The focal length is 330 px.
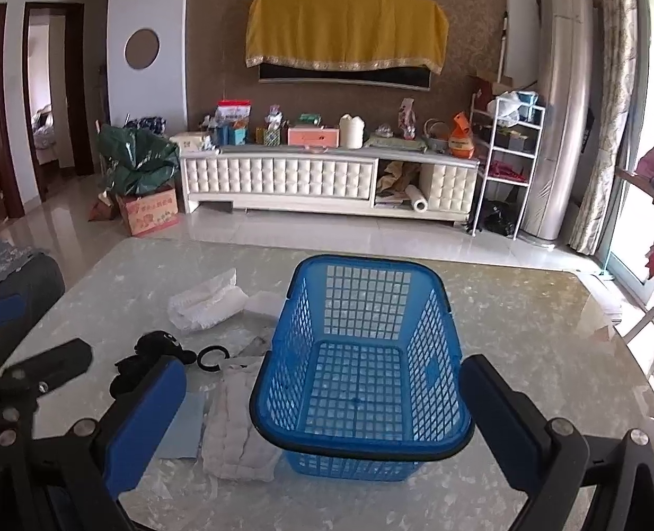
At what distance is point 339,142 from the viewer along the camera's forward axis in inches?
66.41

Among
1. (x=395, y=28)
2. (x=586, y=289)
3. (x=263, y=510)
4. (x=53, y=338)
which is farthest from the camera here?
(x=395, y=28)

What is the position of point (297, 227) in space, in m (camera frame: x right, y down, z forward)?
(-0.168, -0.211, 1.802)

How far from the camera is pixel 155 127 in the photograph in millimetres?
1771

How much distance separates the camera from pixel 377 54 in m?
1.631

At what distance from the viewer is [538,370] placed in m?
0.444

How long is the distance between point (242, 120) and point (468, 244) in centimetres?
150.2

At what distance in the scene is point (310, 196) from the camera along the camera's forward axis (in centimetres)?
186.2

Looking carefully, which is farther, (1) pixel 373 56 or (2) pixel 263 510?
(1) pixel 373 56

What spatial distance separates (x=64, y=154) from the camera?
2.822 metres

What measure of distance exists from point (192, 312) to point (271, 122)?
1446 mm

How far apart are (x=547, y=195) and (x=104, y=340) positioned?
2278mm

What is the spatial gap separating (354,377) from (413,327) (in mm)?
110

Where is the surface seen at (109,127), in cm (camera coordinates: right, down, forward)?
(-127.8, -82.4, 147.8)

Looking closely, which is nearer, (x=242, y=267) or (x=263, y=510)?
(x=263, y=510)

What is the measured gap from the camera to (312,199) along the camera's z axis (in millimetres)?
1866

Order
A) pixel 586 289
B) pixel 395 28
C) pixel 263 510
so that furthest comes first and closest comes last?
pixel 395 28 → pixel 586 289 → pixel 263 510

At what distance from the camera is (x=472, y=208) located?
1.920 meters

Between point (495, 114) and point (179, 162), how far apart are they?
1.813 metres

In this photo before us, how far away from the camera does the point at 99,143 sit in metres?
1.497

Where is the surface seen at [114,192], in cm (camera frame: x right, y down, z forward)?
(-128.4, -44.6, 162.1)

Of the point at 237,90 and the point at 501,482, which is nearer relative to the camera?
the point at 501,482

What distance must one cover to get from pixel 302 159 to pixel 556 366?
1.587 m
